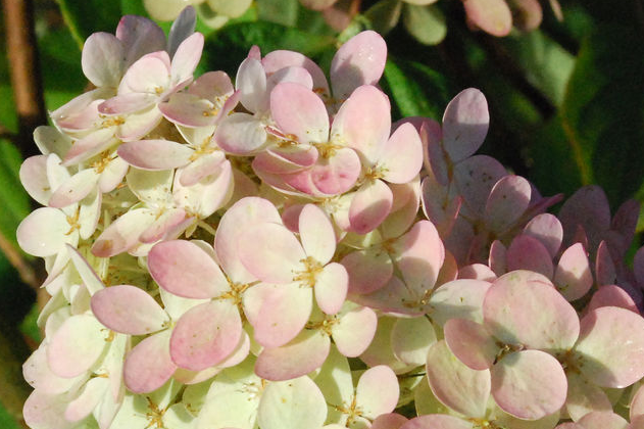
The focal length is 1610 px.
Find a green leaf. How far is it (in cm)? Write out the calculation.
Position in the image: (635, 112)
Endpoints: (635, 32), (639, 226)
Apparent size = √((639 - 635)² + (226 - 32)²) = 194 px
Real size ≈ 5.5 cm
Depth = focal length × real size / apparent size = 1610 × 5.5 / 194 = 45.6 cm
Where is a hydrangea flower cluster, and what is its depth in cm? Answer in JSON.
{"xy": [399, 403], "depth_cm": 32.2}
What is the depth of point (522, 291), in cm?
30.8
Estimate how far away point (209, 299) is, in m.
0.313
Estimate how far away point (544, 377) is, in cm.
30.7
